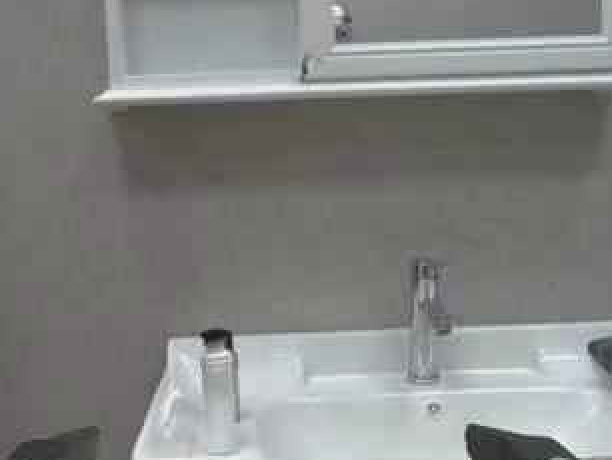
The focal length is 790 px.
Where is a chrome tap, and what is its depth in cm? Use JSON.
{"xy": [429, 325], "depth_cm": 115.3}
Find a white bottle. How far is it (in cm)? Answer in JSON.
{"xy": [221, 375], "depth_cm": 90.0}
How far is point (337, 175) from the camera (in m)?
1.207
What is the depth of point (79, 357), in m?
1.238
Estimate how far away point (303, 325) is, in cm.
123.6
